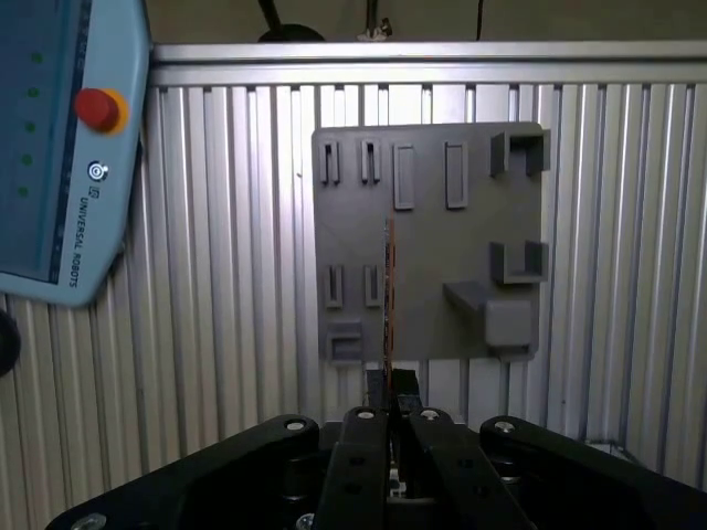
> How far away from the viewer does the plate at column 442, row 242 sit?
Maybe 39.8 cm.
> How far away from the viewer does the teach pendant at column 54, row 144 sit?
Maybe 36.3 cm.
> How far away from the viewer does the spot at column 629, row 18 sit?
Maybe 119.3 cm.
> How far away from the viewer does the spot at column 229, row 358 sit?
Maybe 41.8 cm.
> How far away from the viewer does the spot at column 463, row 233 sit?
Maybe 39.8 cm.
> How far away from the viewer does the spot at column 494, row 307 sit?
Maybe 26.8 cm.
